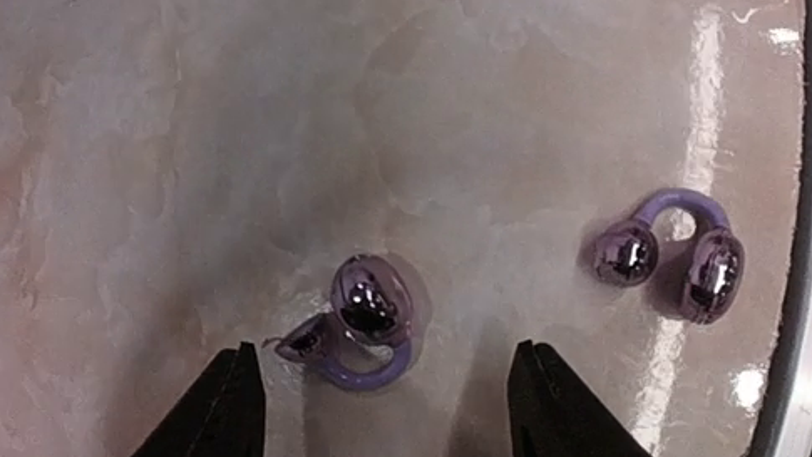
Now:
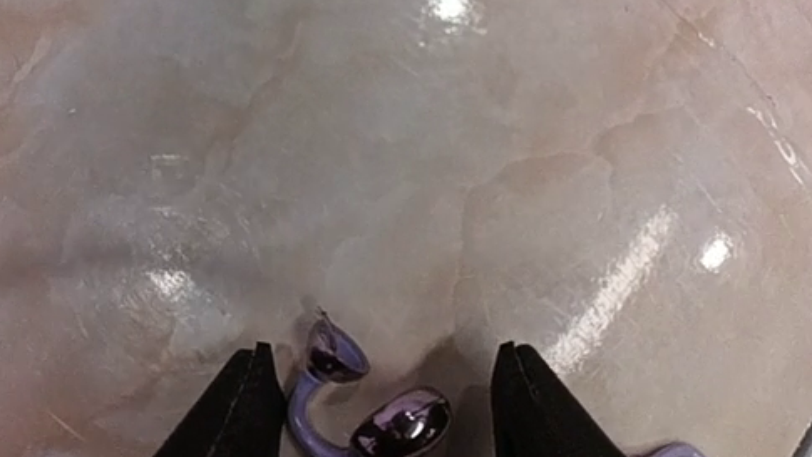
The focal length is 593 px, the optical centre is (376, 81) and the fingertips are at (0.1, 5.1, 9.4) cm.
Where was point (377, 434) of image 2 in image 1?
[352, 314]
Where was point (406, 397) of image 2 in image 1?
[349, 272]
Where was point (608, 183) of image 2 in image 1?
[464, 16]
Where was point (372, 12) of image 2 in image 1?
[221, 10]
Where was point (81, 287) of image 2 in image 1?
[127, 325]
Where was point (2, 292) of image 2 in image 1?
[82, 365]
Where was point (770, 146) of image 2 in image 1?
out of view
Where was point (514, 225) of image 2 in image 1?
[400, 94]
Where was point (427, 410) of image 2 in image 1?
[366, 276]
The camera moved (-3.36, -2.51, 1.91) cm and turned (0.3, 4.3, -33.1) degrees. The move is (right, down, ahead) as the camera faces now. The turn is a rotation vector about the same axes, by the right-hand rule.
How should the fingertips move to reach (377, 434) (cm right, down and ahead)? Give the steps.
Match in image 1: (352, 314)
Lens distortion: noticeable, but triangulation still works here
With the camera's turn undone = (352, 314) rotated by (-0.3, -4.3, 33.1) degrees = (183, 256)
Disparity in x = 183 - 377 = -194 px
Pixels from centre = 183 - 376 = -193 px
Depth = (focal length * move right - pixels from centre * move ahead) / disparity = (593 * (-3.36) - (-193) * 1.91) / (-194) = (-1992.48 - (-368.63)) / (-194) = -1623.85 / (-194) = 8.4 cm
Right of the camera ~ 0.0 cm
Down from the camera ~ 5.7 cm
Offset = (right, down, depth) - fingertips = (0.0, 5.7, 8.4) - (0.1, 5.1, 9.4) = (-0.1, 0.6, -1.0) cm
Between the fingers? yes
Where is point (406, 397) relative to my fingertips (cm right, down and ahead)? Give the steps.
Match in image 1: (349, 272)
Lens distortion: noticeable, but triangulation still works here
With the camera's turn undone = (349, 272) rotated by (-0.3, -4.3, 33.1) degrees = (204, 219)
Disparity in x = 204 - 406 = -202 px
Pixels from centre = 204 - 376 = -172 px
Depth = (focal length * move right - pixels from centre * move ahead) / disparity = (593 * (-3.36) - (-172) * 1.91) / (-202) = (-1992.48 - (-328.52)) / (-202) = -1663.96 / (-202) = 8.2 cm
Right of the camera ~ 0.4 cm
Down from the camera ~ 4.9 cm
Offset = (right, down, depth) - fingertips = (0.4, 4.9, 8.2) - (0.1, 5.1, 9.4) = (0.3, -0.2, -1.2) cm
Between the fingers? yes
